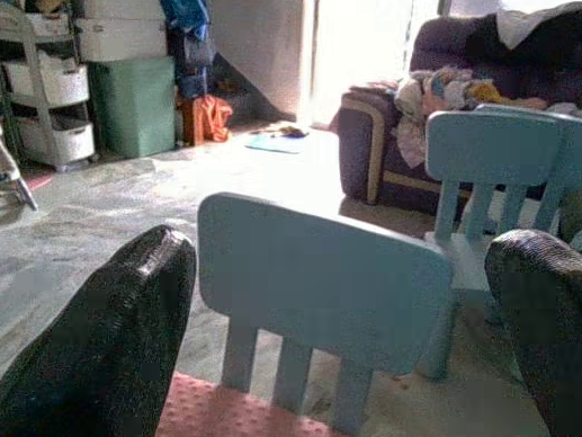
Query: Which one is more distant from the lens: point (309,354) or point (394,238)?
(a) point (394,238)
(b) point (309,354)
Result: (b)
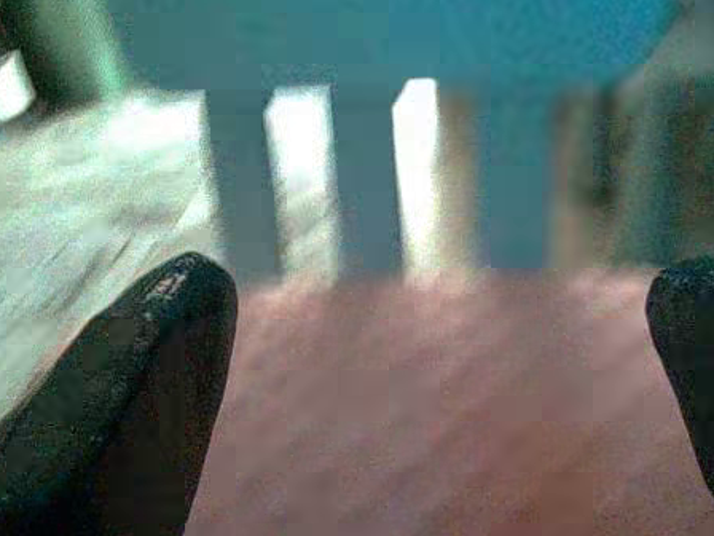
Query: Which one is more distant from the lens: point (418,61) or point (467,332)?
(a) point (418,61)
(b) point (467,332)
Result: (a)
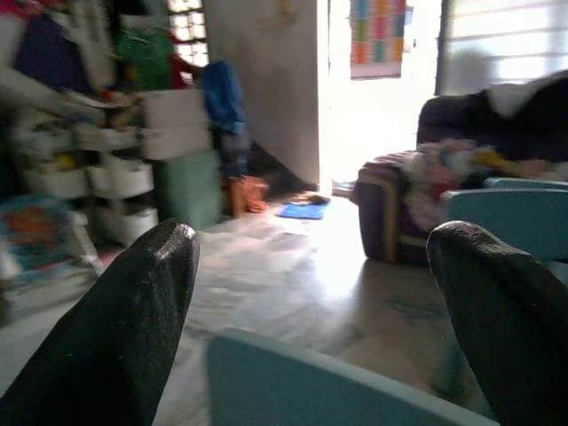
Query: Which one is more distant from the lens: point (549,303) or point (485,378)?
(a) point (485,378)
(b) point (549,303)
Result: (a)
